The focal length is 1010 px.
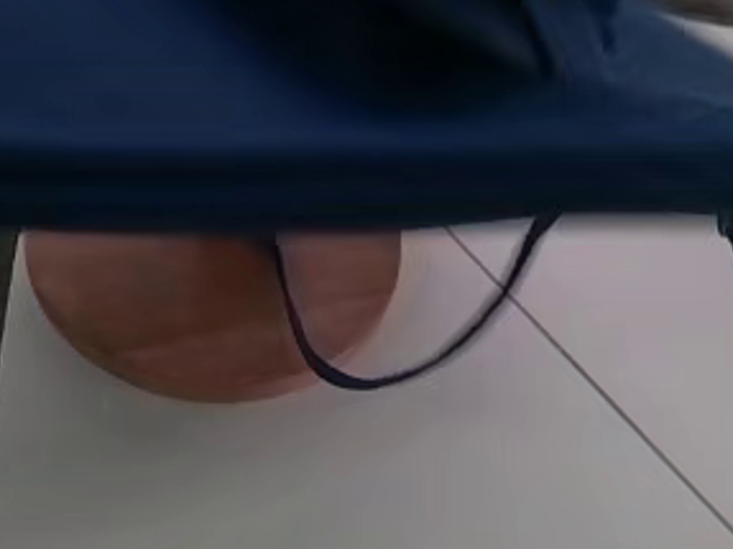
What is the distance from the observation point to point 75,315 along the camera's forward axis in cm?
32.0

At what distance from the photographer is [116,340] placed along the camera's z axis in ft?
1.039

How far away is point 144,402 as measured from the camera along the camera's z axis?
0.313m

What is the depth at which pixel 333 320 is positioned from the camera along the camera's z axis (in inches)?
13.56
